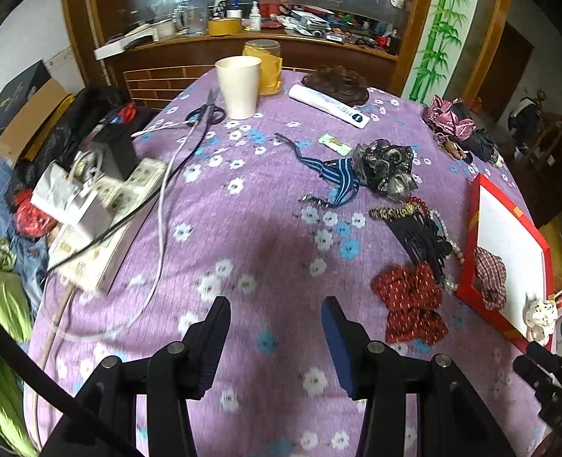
> How far into the scene is the grey ruffled scrunchie seen at 386,166, counting from the camera?
0.273 m
> Where in the image can you see the worktop?
241,223
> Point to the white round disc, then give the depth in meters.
I can't tell, because I don't see any white round disc.
> Please determine how far apart the blue striped ribbon seen at 336,174 and pixel 383,259 are.
0.118 m
